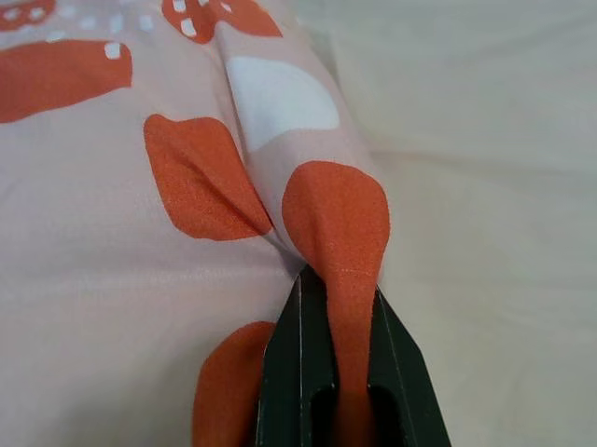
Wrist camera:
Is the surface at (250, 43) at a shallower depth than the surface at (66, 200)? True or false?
False
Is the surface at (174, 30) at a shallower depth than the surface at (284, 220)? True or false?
False
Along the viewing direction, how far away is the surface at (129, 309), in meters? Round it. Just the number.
0.09
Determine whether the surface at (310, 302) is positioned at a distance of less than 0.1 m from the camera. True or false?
True
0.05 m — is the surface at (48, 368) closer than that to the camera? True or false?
False
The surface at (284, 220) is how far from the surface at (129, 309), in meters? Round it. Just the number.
0.04
